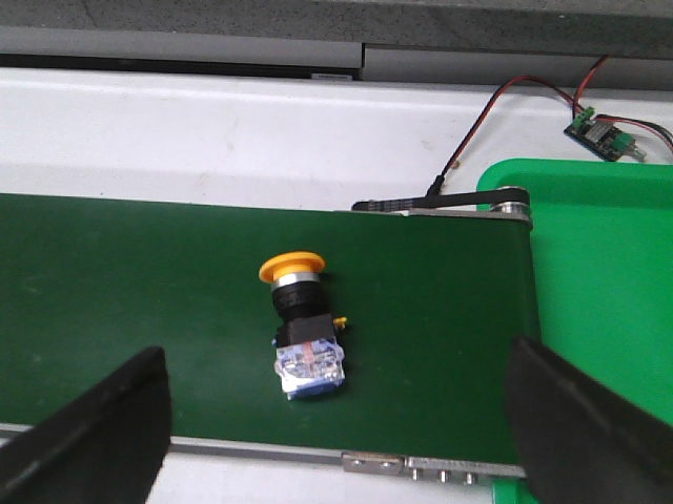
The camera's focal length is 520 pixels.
lens-to-surface at x=363, y=406 distance:
28 centimetres
the surface at x=650, y=232 depth estimate:
40 centimetres
distance camera to the surface at x=421, y=247:
33 centimetres
depth to the surface at x=671, y=76:
46 centimetres
